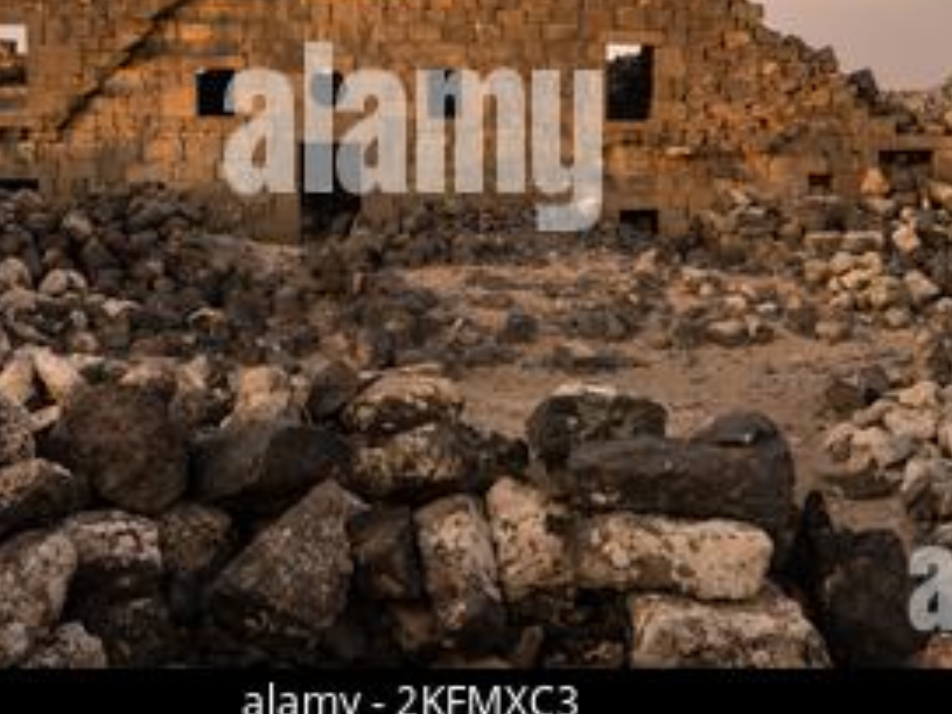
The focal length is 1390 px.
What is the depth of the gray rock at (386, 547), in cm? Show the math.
Opposite edges: (379, 505), (393, 602)
Actual size: about 35.9 cm
Apparent size = sqrt((393 - 379)^2 + (602 - 505)^2) = 98 px
Depth = focal length * actual size / apparent size = 1390 * 35.9 / 98 = 509.2 cm
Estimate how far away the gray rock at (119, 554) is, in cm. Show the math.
Opposite edges: (61, 530), (160, 530)
Actual size: about 35.3 cm
Apparent size = 160 - 61 = 99 px
Depth = focal length * actual size / apparent size = 1390 * 35.3 / 99 = 495.6 cm
